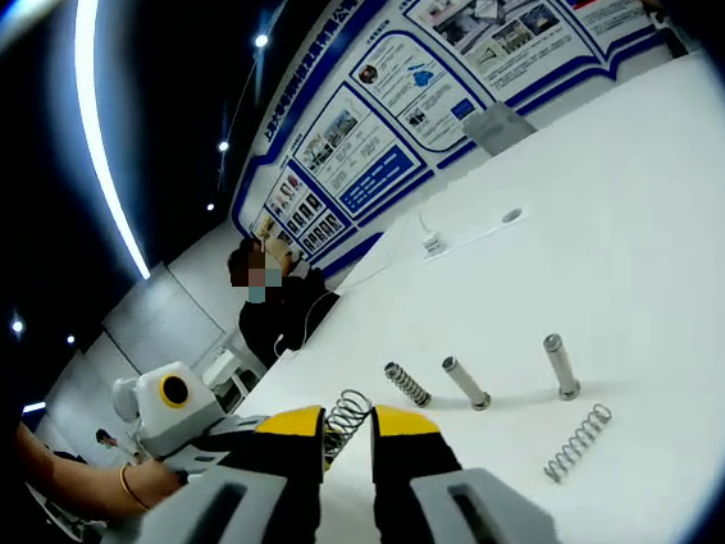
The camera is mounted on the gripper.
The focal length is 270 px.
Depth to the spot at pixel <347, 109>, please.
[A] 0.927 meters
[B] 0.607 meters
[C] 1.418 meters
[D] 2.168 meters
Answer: D
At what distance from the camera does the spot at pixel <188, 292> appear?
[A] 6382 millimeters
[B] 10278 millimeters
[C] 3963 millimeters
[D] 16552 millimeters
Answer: C
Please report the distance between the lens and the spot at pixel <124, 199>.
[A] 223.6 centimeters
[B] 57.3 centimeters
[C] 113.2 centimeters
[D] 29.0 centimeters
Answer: A
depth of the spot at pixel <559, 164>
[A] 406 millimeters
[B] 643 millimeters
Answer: A
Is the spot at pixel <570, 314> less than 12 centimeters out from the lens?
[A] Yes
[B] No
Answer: B
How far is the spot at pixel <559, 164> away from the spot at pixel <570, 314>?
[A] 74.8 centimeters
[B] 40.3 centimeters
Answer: B
